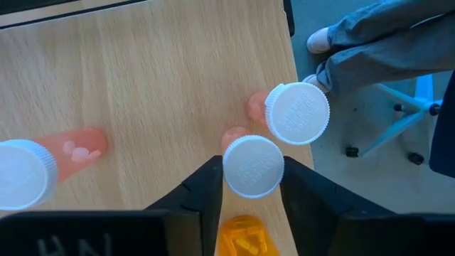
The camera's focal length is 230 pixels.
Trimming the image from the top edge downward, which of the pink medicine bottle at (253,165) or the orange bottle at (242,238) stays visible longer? the orange bottle
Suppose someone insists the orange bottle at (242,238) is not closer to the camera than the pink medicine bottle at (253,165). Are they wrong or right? right
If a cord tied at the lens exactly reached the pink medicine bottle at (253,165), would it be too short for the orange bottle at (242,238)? yes
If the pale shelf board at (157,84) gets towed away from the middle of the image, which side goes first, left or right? left
